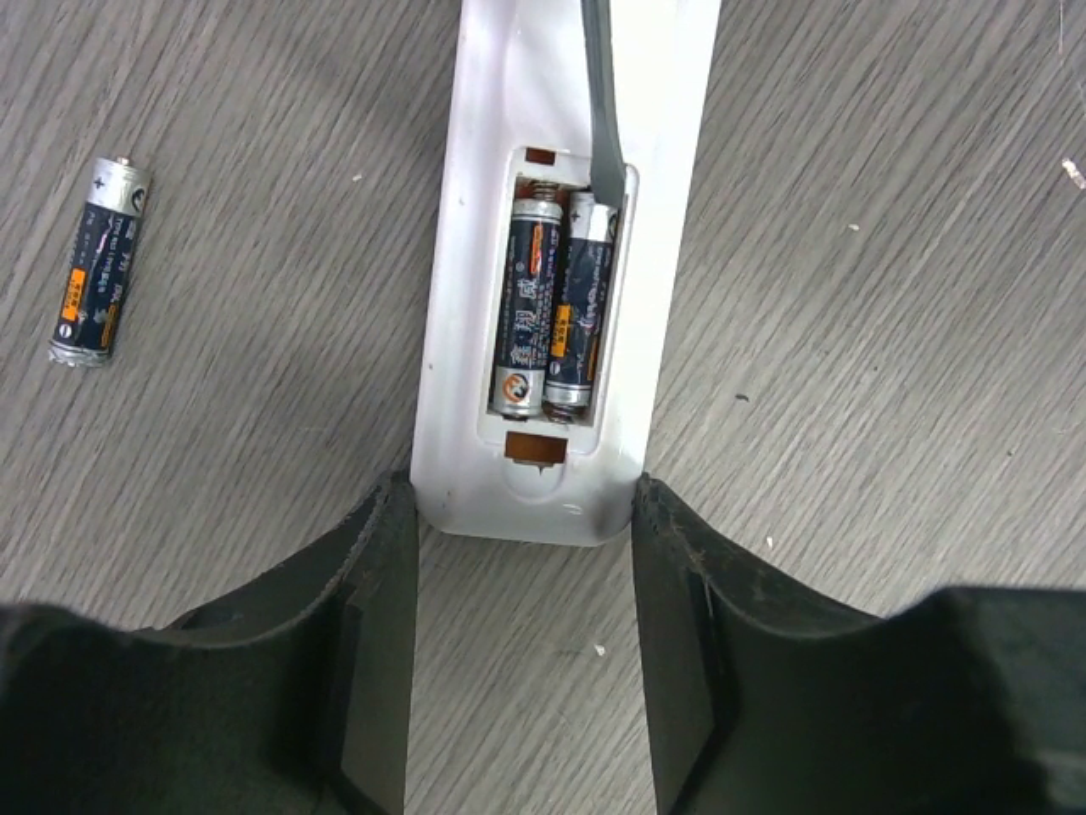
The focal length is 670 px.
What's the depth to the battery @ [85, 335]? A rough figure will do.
Around 5 inches.
